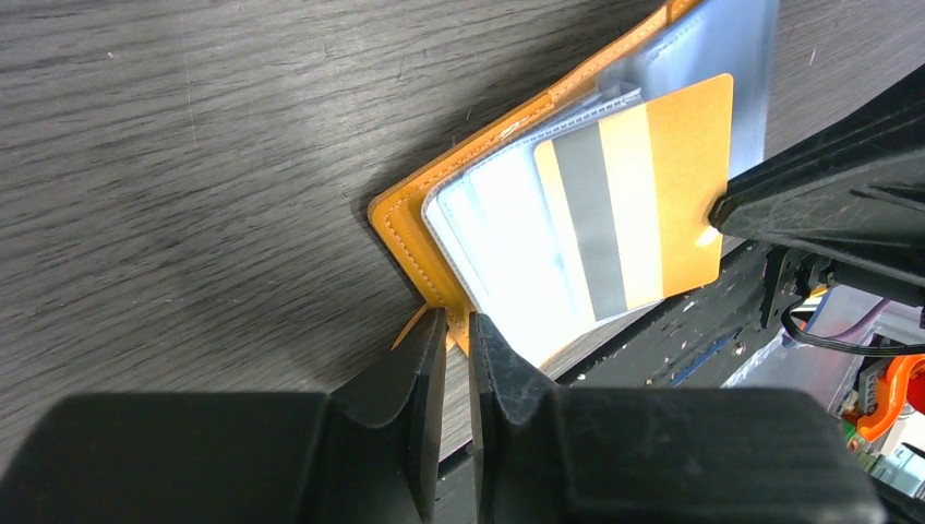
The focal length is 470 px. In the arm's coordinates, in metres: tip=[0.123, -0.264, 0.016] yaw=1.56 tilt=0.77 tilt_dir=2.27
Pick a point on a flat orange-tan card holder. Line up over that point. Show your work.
Flat orange-tan card holder: pixel (401, 229)
Going straight down, the gripper lands at: (452, 321)
Offset right in the picture ≈ -0.016 m
Offset up in the picture ≈ 0.033 m
Picture right, in the arm's axes = (cos(yaw), sin(yaw)) = (cos(1.56), sin(1.56)) = (0.011, 1.000)
Picture up, in the arm's axes = (-sin(yaw), cos(yaw)) = (-1.000, 0.011)
Move = offset right * picture right + offset up * picture up = -0.016 * (0.011, 1.000) + 0.033 * (-1.000, 0.011) = (-0.033, -0.016) m
New position = tip + move = (0.123, -0.264) + (-0.033, -0.016) = (0.090, -0.280) m
Length of the move = sqrt((-0.033)^2 + (-0.016)^2) = 0.037 m
Lined up already (within 0.02 m)? 0.037 >= 0.02, so no
